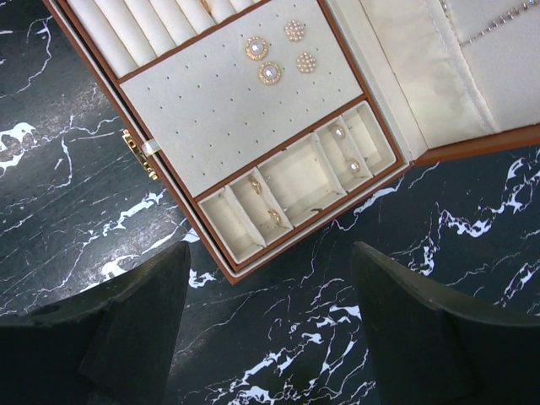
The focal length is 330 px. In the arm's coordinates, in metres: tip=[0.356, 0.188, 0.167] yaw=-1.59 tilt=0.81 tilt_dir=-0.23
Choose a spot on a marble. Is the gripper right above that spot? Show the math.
Marble: pixel (278, 337)
Going straight down, the gripper lands at: (243, 222)
Offset right in the image ≈ 0.041 m
Offset up in the image ≈ -0.122 m
Image right, in the arm's axes = (cos(yaw), sin(yaw)) = (cos(-1.59), sin(-1.59)) = (-0.019, -1.000)
Image up, in the arm's axes = (-sin(yaw), cos(yaw)) = (1.000, -0.019)
Move = offset right · image right + offset up · image up = 0.041 · (-0.019, -1.000) + (-0.122) · (1.000, -0.019) = (-0.123, -0.039) m
Goal = tip + move = (0.356, 0.188) + (-0.123, -0.039) = (0.233, 0.149) m
Length of the move = √((-0.123)² + (-0.039)²) = 0.129 m
Lined up (within 0.02 m)? 0.129 ≥ 0.02, so no
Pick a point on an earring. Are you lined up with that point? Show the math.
Earring: pixel (256, 46)
Going straight down, the gripper lands at: (243, 222)
Offset right in the image ≈ 0.010 m
Offset up in the image ≈ 0.122 m
Image right, in the arm's axes = (cos(yaw), sin(yaw)) = (cos(-1.59), sin(-1.59)) = (-0.019, -1.000)
Image up, in the arm's axes = (-sin(yaw), cos(yaw)) = (1.000, -0.019)
Move = offset right · image right + offset up · image up = 0.010 · (-0.019, -1.000) + 0.122 · (1.000, -0.019) = (0.122, -0.012) m
Goal = tip + move = (0.356, 0.188) + (0.122, -0.012) = (0.478, 0.176) m
Length of the move = √(0.122² + (-0.012)²) = 0.123 m
Lined up (within 0.02 m)? 0.123 ≥ 0.02, so no
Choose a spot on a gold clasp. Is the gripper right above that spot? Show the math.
Gold clasp: pixel (128, 138)
Going straight down, the gripper lands at: (243, 222)
Offset right in the image ≈ -0.079 m
Offset up in the image ≈ 0.061 m
Image right, in the arm's axes = (cos(yaw), sin(yaw)) = (cos(-1.59), sin(-1.59)) = (-0.019, -1.000)
Image up, in the arm's axes = (-sin(yaw), cos(yaw)) = (1.000, -0.019)
Move = offset right · image right + offset up · image up = -0.079 · (-0.019, -1.000) + 0.061 · (1.000, -0.019) = (0.063, 0.078) m
Goal = tip + move = (0.356, 0.188) + (0.063, 0.078) = (0.419, 0.266) m
Length of the move = √(0.063² + 0.078²) = 0.100 m
Lined up (within 0.02 m)? 0.100 ≥ 0.02, so no
